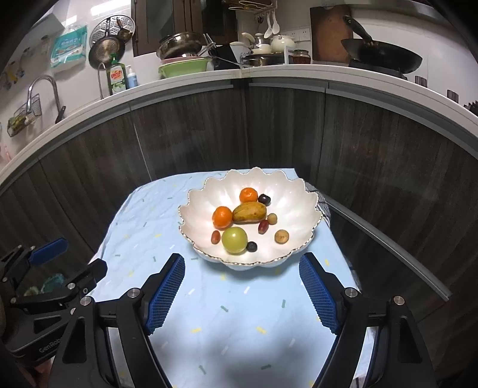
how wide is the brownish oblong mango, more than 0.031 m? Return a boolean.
true
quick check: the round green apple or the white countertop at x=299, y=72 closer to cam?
the round green apple
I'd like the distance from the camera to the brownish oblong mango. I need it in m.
~0.381 m
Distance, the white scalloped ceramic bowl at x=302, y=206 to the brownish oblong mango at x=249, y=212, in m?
~0.115 m
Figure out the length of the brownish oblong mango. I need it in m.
~0.072 m
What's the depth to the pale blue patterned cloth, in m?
~0.414 m
